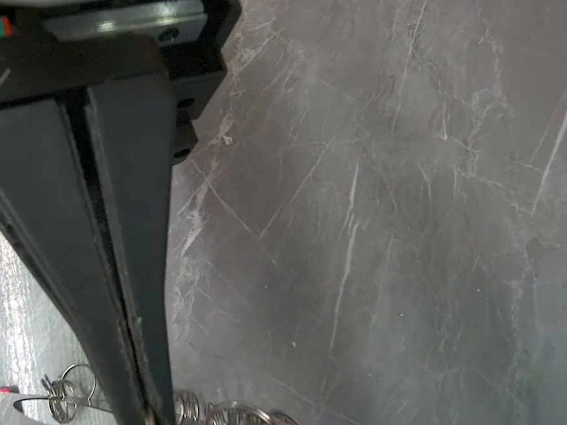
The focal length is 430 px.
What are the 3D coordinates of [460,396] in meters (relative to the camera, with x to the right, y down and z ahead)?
(0.097, 0.101, 0.298)

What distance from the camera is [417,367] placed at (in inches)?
11.68

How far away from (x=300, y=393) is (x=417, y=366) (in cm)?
7.3

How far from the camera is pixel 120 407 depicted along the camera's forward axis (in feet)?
0.300

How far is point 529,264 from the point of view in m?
0.334

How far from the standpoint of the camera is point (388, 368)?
292mm

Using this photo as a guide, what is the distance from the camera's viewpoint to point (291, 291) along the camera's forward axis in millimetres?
291

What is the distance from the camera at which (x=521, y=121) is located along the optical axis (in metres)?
0.368

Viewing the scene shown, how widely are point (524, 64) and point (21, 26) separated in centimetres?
38.4

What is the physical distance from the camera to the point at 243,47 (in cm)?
33.8

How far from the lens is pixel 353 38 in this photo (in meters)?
0.361

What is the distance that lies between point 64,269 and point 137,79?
1.61 inches

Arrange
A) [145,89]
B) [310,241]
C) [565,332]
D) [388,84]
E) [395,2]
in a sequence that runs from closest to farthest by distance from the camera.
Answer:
[145,89] → [310,241] → [565,332] → [388,84] → [395,2]

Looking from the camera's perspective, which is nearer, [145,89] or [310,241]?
[145,89]

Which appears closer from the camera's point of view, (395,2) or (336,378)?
(336,378)

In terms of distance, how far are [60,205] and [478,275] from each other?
0.295m

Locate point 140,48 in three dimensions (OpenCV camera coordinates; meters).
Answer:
(-0.032, -0.034, 0.090)

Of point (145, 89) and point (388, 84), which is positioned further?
point (388, 84)

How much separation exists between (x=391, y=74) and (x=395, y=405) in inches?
8.46

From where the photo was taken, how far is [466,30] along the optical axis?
0.384m

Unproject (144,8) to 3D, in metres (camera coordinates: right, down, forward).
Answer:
(-0.034, -0.046, 0.099)

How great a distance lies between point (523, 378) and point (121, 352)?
0.936 feet

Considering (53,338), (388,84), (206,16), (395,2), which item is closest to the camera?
(206,16)
